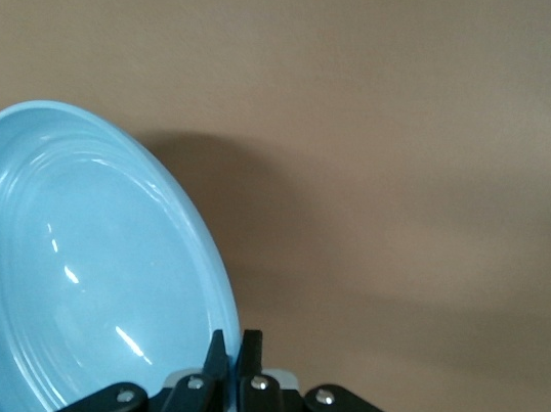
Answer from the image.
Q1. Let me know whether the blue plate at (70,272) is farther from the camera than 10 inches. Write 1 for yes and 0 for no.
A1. 0

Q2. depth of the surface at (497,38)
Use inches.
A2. Roughly 7.8 inches from the viewpoint.

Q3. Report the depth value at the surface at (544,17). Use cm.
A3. The camera is 19.2 centimetres from the surface at (544,17).

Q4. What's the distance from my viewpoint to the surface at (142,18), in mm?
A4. 227 millimetres or so.

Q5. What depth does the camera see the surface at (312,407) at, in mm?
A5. Roughly 105 millimetres from the viewpoint.

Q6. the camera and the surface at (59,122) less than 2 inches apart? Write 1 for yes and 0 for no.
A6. 0

